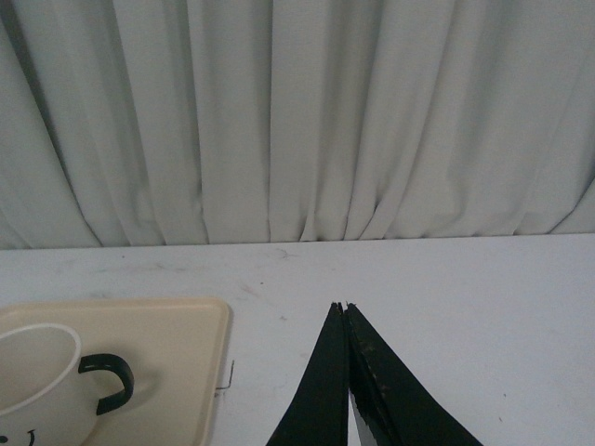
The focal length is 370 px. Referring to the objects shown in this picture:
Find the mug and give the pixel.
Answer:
(36, 373)

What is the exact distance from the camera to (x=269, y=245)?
0.620m

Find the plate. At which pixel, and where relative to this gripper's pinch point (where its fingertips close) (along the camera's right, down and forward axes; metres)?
(187, 344), offset (-0.138, 0.115, 0.334)

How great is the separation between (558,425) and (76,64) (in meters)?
0.629

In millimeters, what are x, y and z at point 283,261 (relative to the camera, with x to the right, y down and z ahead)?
(-23, 54, 583)

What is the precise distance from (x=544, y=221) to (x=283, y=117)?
19.06 inches

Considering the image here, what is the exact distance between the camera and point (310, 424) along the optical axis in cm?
6.1

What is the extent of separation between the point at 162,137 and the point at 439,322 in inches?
16.84

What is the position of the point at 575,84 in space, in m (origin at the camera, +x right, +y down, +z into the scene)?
(0.358, -0.186, 0.474)

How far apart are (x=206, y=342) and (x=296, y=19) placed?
0.385 m

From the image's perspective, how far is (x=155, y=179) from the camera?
20.38 inches

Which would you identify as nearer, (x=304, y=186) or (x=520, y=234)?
(x=304, y=186)

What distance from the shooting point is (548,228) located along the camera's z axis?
25.15 inches

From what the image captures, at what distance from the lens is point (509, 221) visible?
0.618 m

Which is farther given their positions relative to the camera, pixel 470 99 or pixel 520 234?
pixel 520 234

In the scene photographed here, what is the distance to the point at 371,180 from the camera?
1.776 feet

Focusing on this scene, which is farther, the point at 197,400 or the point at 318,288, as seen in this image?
the point at 318,288

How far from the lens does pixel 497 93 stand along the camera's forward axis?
19.00 inches

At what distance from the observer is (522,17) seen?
0.431 metres
